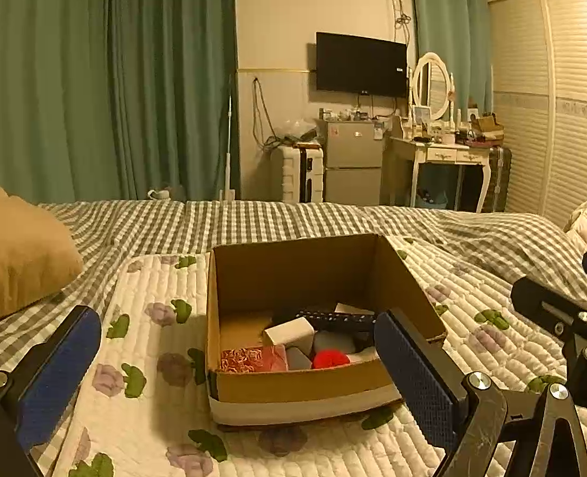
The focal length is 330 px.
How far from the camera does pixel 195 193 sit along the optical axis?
7.870ft

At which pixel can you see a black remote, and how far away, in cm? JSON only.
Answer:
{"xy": [339, 320], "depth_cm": 38.2}

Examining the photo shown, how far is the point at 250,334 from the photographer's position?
40.6 centimetres

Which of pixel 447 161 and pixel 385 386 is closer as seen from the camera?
pixel 385 386

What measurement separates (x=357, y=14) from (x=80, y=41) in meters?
1.956

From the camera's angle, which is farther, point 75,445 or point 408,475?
point 408,475

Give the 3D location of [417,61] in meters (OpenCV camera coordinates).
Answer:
(1.039, -1.350, 2.238)

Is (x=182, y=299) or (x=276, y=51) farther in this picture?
(x=276, y=51)

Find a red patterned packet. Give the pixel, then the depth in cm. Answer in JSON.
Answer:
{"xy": [249, 358], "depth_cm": 32.3}

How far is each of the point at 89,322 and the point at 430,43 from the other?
2894mm

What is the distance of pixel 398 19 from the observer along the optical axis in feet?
7.059

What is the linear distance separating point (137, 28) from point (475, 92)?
109.98 inches

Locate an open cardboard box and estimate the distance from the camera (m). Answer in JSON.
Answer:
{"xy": [293, 385], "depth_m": 0.256}

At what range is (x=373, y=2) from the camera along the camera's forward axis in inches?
81.42

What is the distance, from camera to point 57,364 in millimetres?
70

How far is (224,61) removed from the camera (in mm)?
2142

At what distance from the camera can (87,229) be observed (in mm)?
576

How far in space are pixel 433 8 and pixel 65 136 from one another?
2832 mm

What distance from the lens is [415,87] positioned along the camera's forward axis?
2.283 meters

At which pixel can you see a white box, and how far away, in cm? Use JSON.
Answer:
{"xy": [288, 331], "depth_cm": 35.9}

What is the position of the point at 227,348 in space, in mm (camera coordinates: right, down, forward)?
(-77, 134, 383)
